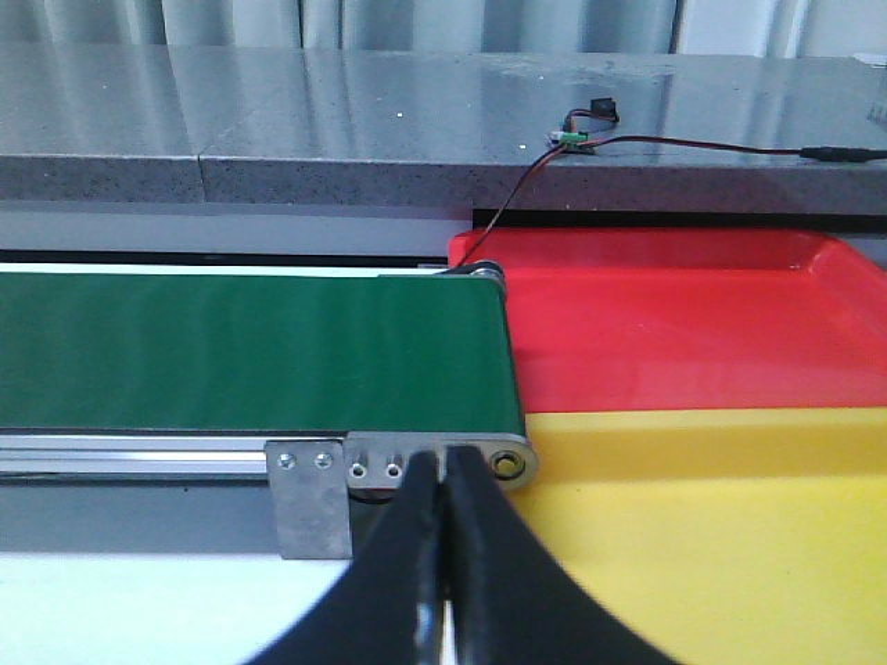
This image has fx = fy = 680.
in gripper frame, up/down to the yellow tray at (693, 542) in mm?
=> Go 142 mm down.
from the fingertips, is the red tray at (665, 334) under 1000 mm away
=> yep
Left of the end effector or right of it, where's the yellow tray at (693, 542)?
=> Right, that's it.
What's the camera's distance to the yellow tray at (693, 542) in mm?
=> I'd say 324 mm.
